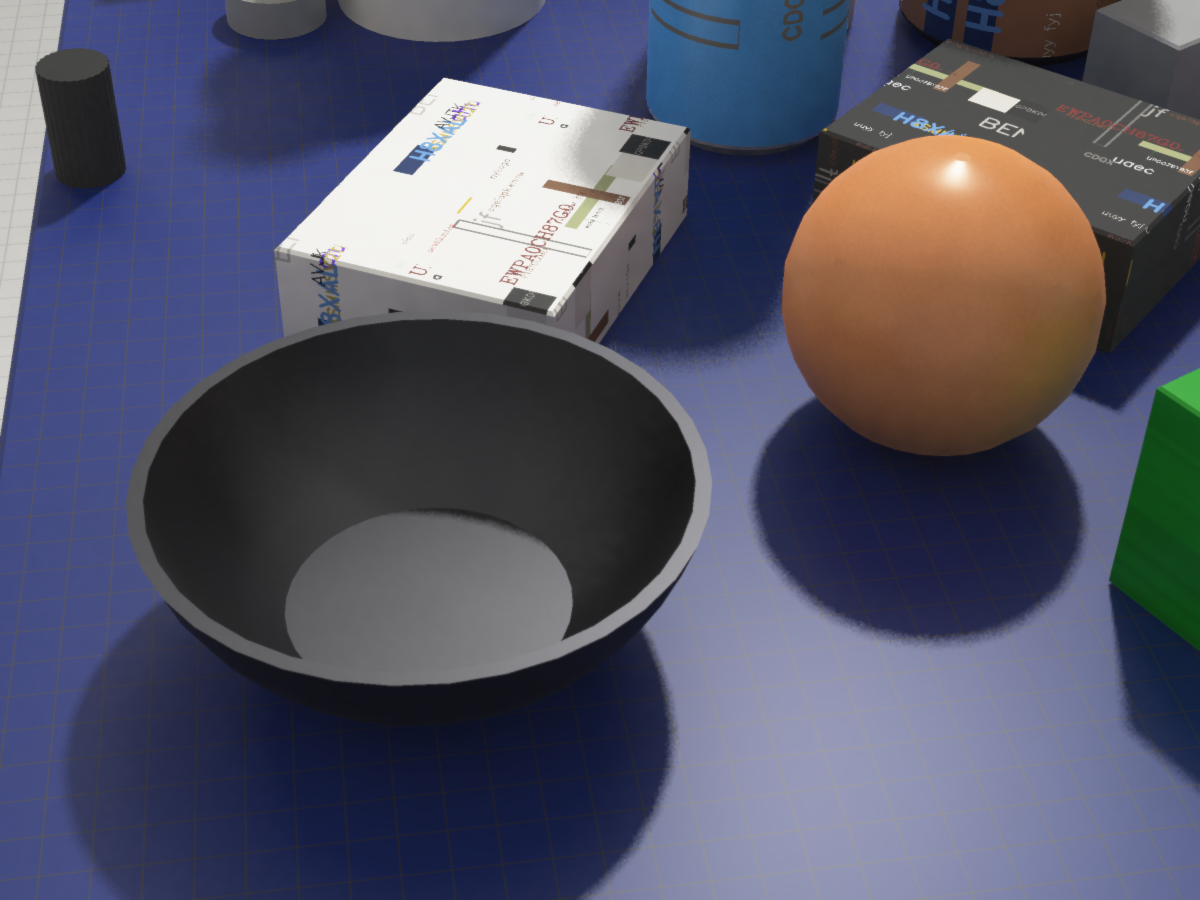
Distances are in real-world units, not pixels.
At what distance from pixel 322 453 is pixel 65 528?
0.181 feet

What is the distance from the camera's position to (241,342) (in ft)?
1.433

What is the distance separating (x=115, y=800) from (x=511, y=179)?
18.1 centimetres

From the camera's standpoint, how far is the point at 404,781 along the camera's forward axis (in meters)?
0.334

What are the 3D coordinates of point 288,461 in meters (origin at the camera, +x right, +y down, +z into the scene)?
(-0.062, 0.002, 0.378)

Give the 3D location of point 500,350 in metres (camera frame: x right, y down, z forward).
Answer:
(-0.020, -0.020, 0.384)

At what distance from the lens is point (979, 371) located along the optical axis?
14.45 inches

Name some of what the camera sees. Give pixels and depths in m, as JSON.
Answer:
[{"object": "ball", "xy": [943, 295], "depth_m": 0.363}, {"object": "cap", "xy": [81, 117], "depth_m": 0.476}]

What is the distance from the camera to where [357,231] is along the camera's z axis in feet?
1.396

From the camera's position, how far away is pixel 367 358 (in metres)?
0.384

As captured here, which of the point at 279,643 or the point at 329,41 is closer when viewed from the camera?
the point at 279,643

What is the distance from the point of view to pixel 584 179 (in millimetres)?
445

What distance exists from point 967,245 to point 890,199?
0.019 meters

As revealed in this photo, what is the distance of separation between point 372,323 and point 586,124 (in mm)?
109

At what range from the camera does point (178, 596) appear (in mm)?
319

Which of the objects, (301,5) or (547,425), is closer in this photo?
(547,425)

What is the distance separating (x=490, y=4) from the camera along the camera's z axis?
55.4 cm

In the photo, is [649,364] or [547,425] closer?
[547,425]
